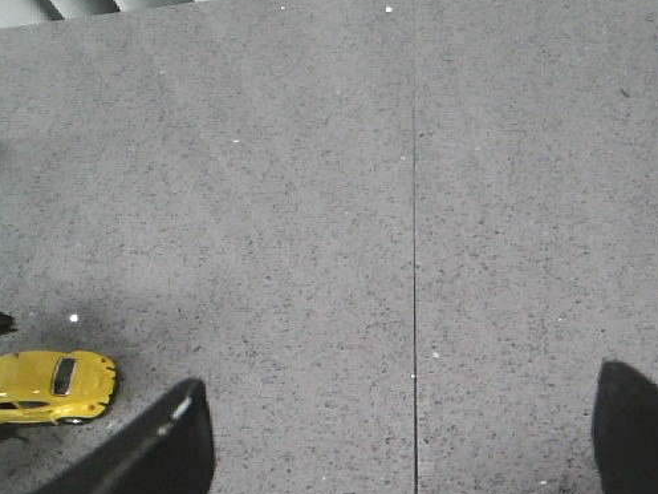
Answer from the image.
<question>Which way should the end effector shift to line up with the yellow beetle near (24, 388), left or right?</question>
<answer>Left!</answer>
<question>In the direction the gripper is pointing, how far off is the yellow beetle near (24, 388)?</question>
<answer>25.7 cm in the pointing direction.</answer>
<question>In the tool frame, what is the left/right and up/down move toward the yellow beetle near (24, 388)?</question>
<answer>The gripper should go 23.9 cm to the left and 16.2 cm down.</answer>
